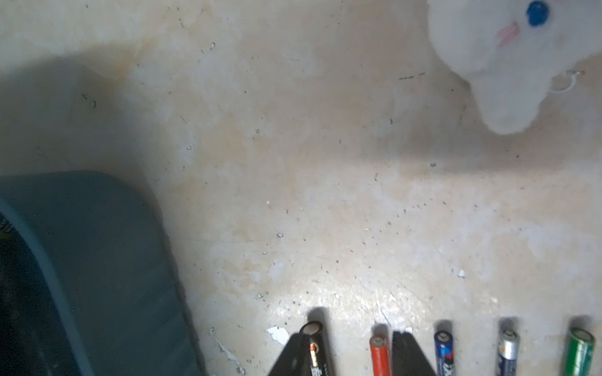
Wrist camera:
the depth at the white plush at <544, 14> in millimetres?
84mm.
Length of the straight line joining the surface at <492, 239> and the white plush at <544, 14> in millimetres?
94mm.
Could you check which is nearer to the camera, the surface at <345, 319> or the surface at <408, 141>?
The surface at <408, 141>.
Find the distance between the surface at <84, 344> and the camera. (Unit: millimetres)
134mm.
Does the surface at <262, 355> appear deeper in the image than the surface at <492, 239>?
Yes.
